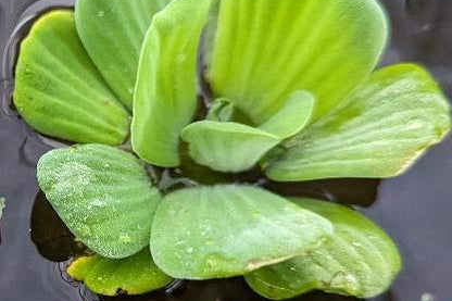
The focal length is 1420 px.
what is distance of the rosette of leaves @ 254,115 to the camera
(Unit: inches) 13.7 inches.
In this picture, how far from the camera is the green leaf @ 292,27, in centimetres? 33.6 centimetres.
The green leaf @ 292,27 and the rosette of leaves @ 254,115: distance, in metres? 0.026 metres.
